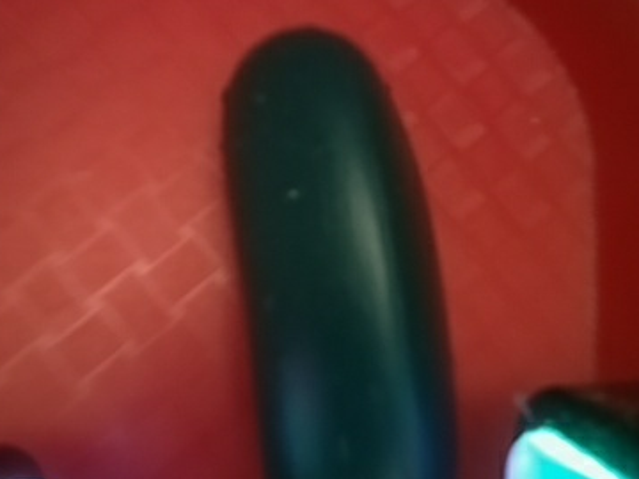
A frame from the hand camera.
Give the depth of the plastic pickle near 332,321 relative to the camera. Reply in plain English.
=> The plastic pickle near 332,321 lies at roughly 76 millimetres from the camera.
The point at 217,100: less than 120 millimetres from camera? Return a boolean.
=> true
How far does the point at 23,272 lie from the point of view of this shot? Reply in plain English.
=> Seen from the camera, the point at 23,272 lies at a depth of 86 millimetres.
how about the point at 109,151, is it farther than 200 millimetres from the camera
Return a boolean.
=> false
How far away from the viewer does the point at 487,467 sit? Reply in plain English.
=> Along the camera's viewing axis, the point at 487,467 is 92 millimetres out.
